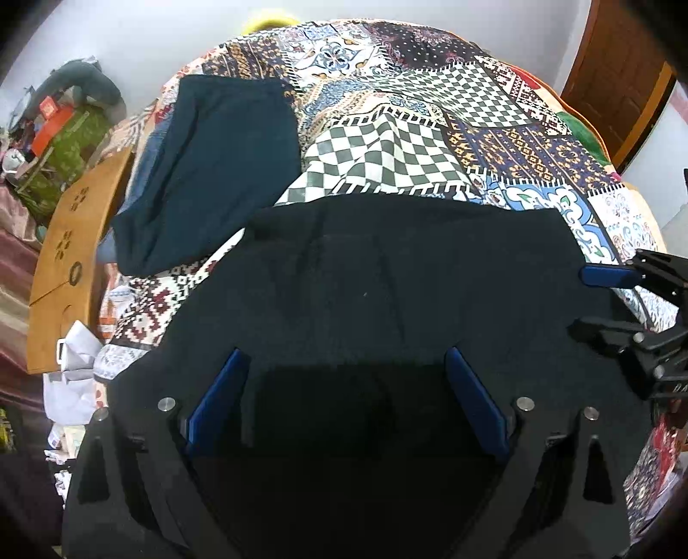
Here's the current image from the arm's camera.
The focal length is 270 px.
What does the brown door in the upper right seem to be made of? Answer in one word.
Wood
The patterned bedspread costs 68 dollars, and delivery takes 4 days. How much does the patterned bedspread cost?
The patterned bedspread costs 68 dollars.
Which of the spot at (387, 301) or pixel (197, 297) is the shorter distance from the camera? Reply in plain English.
Going with the spot at (387, 301).
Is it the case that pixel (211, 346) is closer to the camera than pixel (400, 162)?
yes
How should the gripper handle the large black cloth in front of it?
Pinch an edge and lift gently
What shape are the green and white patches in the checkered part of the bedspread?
Small squares
